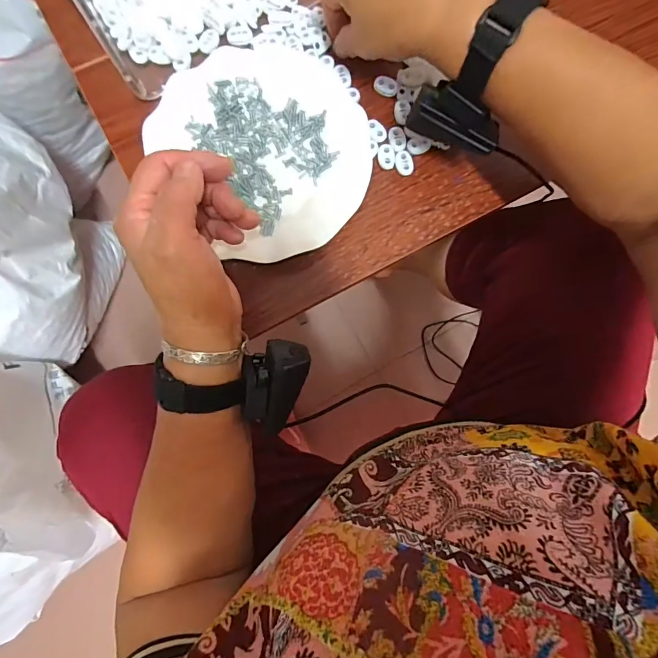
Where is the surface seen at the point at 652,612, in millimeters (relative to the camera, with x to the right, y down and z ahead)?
(123, 108, 149)

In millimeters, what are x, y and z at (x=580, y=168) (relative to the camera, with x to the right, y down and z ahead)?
(171, -109, 273)

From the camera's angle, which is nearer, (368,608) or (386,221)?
(368,608)

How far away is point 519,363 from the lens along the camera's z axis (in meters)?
0.410

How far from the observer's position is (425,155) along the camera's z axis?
1.191 feet

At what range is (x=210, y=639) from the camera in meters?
0.223

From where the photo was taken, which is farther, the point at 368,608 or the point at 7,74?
the point at 7,74

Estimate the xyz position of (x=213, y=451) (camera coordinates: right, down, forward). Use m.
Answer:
(-0.080, 0.084, 0.273)

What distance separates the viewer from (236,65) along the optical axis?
1.154 feet

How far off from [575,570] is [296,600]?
0.140m

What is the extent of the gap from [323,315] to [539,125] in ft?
2.114

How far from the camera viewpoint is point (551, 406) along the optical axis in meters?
0.392

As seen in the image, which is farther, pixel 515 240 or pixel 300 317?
pixel 300 317

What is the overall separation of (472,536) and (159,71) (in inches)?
17.30

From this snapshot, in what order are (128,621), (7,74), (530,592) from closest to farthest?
(530,592), (128,621), (7,74)

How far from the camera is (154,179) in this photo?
230 mm

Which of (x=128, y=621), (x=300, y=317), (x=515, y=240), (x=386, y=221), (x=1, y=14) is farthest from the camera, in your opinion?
(x=300, y=317)

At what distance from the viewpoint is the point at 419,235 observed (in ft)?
1.176

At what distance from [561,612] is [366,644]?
8.6 cm

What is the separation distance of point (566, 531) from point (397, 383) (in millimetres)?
699

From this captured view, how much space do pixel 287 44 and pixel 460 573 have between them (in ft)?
1.408

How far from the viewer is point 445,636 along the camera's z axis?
0.182m

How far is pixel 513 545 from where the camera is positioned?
19.4cm
